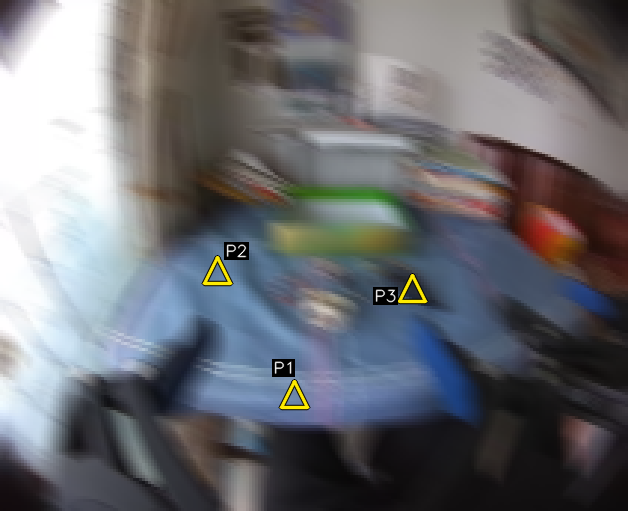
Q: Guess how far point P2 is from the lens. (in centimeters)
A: Point P2 lies at roughly 46.7 centimeters from the camera.
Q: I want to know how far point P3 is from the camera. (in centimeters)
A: The depth of point P3 is 41.0 centimeters.
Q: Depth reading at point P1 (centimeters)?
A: The depth of point P1 is 26.1 centimeters.
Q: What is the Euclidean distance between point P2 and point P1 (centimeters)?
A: Between point P2 and point P1, the distance is 30.2 centimeters.
